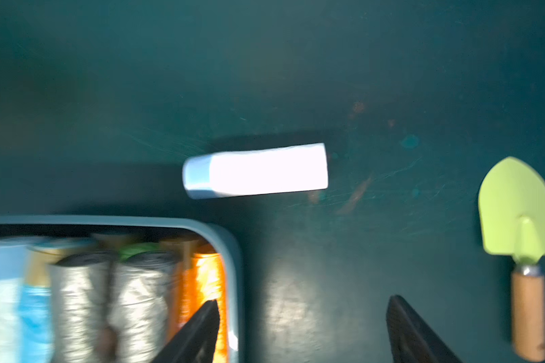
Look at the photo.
Q: Sideways bump of the orange roll @ (206,261) with the gripper: leading edge is right or left, camera view?
A: left
Q: A card covers exactly one half of the image, left or right. Which half must it be if the pale grey roll @ (143,276) is hidden?
A: left
Q: To push the pale blue-white roll @ (292,168) toward the orange roll @ (206,261), should I put my hand on the left or right side of the pale blue-white roll @ (292,168), as seen from the camera?
A: right
Q: Wiping the photo from its right edge toward its left edge, which gets reached sooner, the pale blue-white roll @ (292,168) or the pale grey roll @ (143,276)?
A: the pale blue-white roll
